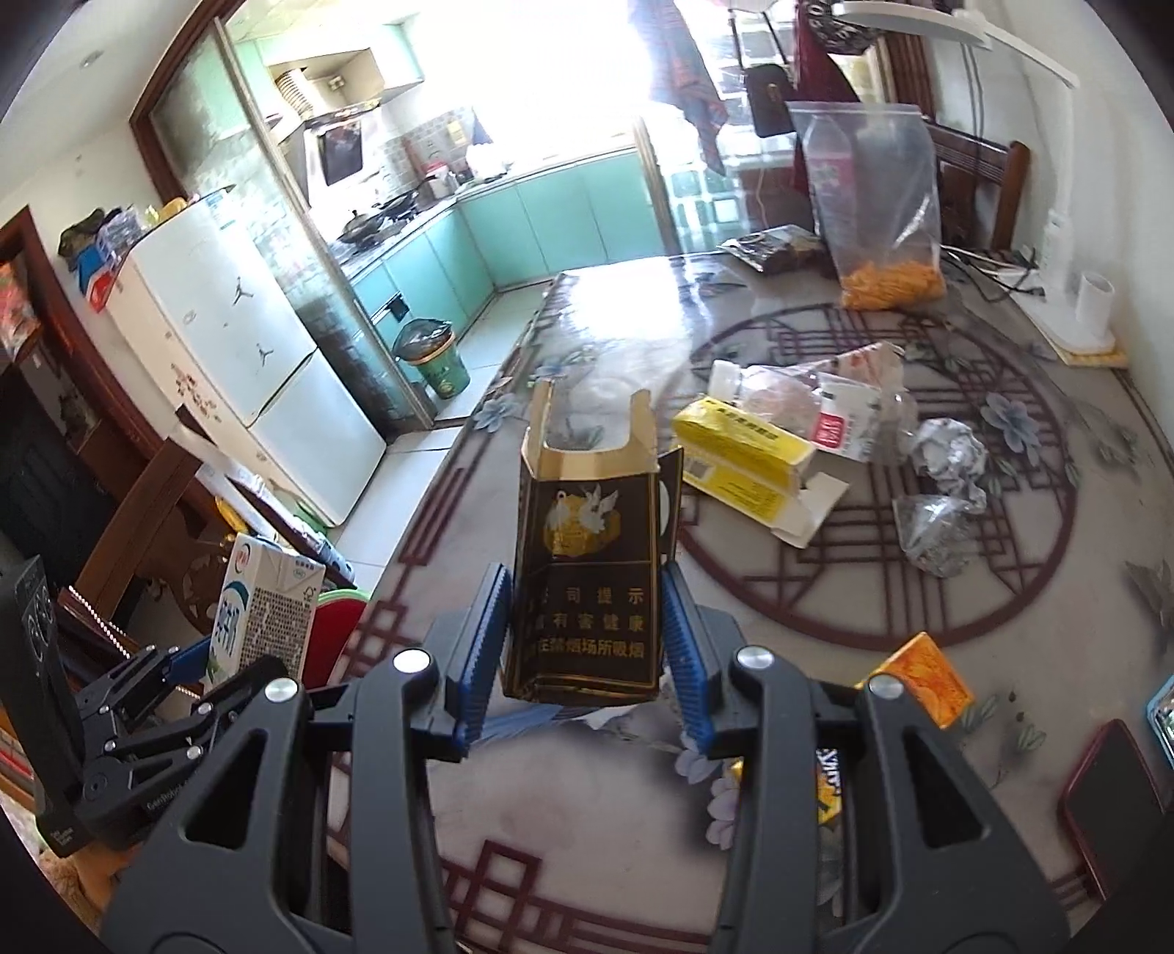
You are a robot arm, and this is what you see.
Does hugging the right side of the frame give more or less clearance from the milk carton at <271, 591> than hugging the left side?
More

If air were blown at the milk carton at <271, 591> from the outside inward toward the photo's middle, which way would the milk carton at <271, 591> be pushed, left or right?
Right

